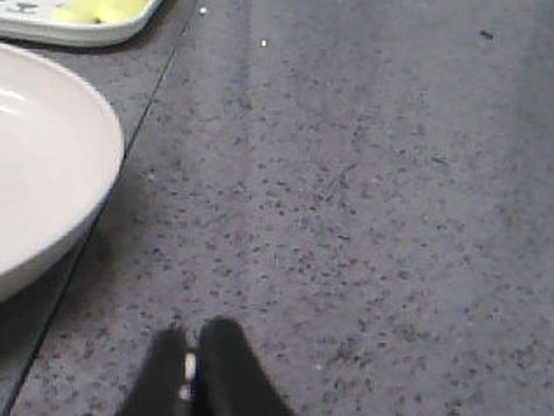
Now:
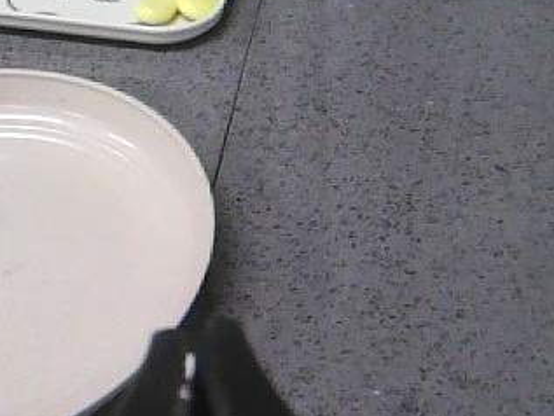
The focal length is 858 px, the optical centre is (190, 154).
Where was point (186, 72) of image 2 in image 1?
[101, 71]
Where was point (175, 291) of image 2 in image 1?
[71, 219]
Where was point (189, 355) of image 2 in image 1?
on the gripper
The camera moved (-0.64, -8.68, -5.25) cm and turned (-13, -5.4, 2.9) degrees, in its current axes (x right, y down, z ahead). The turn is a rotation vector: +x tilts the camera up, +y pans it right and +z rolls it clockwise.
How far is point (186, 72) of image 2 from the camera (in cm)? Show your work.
Same point in image 1: (101, 71)
Lens distortion: small
With the camera's turn undone = (101, 71) rotated by (13, 5.4, -2.9) degrees = (171, -130)
Disparity in y = -130 - 72 = -202 px
Pixels from centre = -130 - 154 = -284 px
Depth = (focal length * move down - pixels from centre * move ahead) / disparity = (858 * (-8.68) - (-284) * (-5.25)) / (-202) = (-7447.44 - 1491) / (-202) = -8938.44 / (-202) = 44.2 cm
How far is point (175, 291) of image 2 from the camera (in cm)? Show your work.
Same point in image 1: (71, 219)
Lens distortion: small
With the camera's turn undone = (71, 219) rotated by (13, 5.4, -2.9) degrees = (151, 27)
Disparity in y = 27 - 291 = -264 px
Pixels from centre = 27 - 154 = -127 px
Depth = (focal length * move down - pixels from centre * move ahead) / disparity = (858 * (-8.68) - (-127) * (-5.25)) / (-264) = (-7447.44 - 666.75) / (-264) = -8114.19 / (-264) = 30.7 cm
